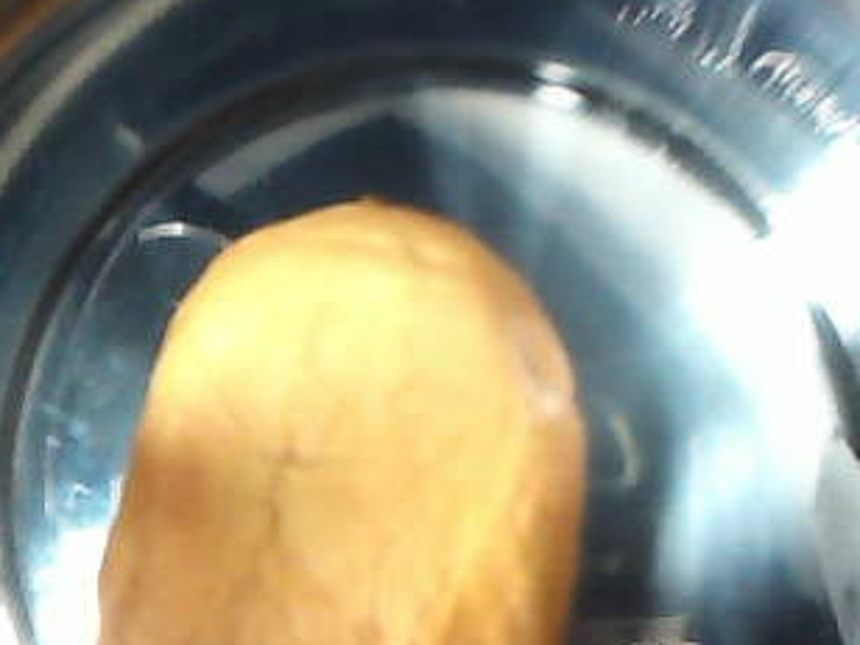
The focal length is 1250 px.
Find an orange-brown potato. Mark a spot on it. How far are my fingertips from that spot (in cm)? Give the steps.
Where the fingertips would meet: at (389, 495), depth ≈ 13.4 cm
Orange-brown potato: at (344, 540), depth ≈ 12.8 cm
Forward = object depth - fingertip depth = 12.8 - 13.4 = -0.6 cm
Right of the fingertips ≈ -0.5 cm
Down from the fingertips ≈ 0.3 cm
Distance = √(forward² + right² + down²) = √((-0.6)² + (-0.5)² + 0.3²) = 0.8 cm
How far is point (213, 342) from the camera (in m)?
0.14
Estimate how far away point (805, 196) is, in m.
0.20
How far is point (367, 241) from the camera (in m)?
0.14
